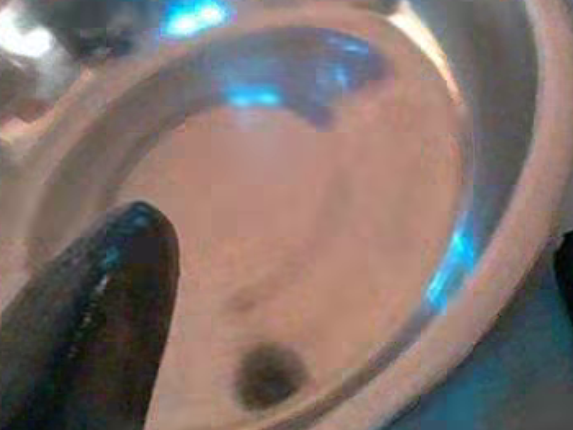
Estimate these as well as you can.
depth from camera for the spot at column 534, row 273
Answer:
3.7 inches
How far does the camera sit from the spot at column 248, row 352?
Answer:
4.8 inches
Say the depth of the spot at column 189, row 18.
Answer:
6.9 inches
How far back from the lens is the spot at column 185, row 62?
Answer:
6.9 inches
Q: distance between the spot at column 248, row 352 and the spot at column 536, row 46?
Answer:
2.8 inches
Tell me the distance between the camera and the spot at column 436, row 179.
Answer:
4.8 inches
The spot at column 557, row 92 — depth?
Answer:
3.5 inches
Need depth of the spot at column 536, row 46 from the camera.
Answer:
3.8 inches
